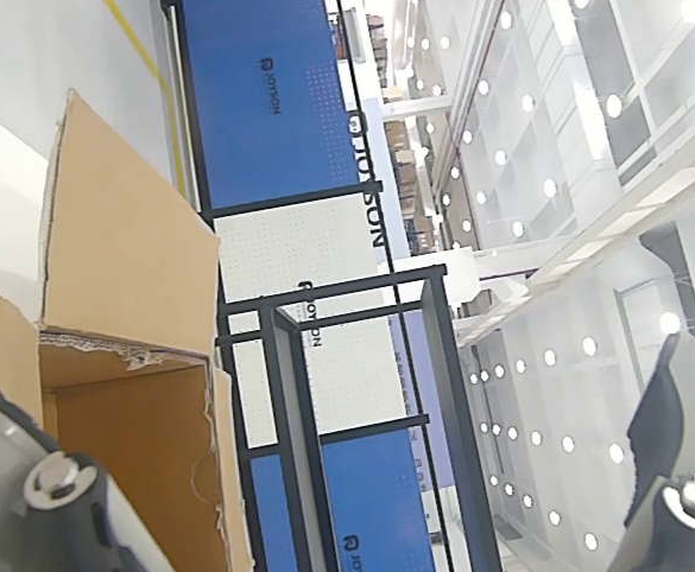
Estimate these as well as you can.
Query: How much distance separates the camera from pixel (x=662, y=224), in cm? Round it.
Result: about 499 cm
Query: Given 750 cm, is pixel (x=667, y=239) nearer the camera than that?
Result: yep
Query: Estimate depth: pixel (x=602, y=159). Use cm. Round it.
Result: about 481 cm
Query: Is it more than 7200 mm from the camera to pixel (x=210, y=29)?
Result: nope
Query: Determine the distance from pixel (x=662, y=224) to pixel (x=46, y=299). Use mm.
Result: about 5626 mm
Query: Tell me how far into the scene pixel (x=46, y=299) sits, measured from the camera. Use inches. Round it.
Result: about 11 in
